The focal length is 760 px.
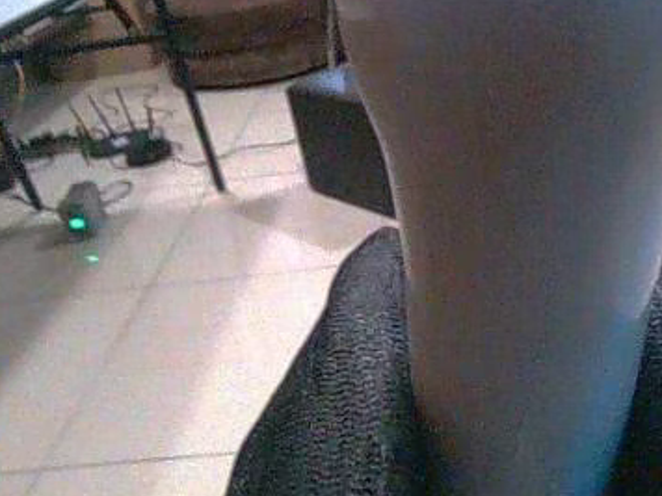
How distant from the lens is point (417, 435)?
63 millimetres

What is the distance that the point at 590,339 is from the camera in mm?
55

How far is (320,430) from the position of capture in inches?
2.35

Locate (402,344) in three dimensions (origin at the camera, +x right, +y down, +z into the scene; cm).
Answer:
(0.6, 0.8, 6.5)

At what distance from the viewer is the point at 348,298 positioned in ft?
0.235

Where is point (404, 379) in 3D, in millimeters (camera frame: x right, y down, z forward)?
(6, 11, 63)

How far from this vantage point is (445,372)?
0.060 meters

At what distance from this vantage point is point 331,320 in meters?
0.070

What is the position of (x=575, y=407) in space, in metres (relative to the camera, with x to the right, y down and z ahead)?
(0.019, 0.013, 0.058)

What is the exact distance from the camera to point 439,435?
0.064 meters

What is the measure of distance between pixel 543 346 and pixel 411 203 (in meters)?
0.014

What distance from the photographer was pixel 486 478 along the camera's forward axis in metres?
0.063

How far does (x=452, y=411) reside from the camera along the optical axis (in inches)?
2.42
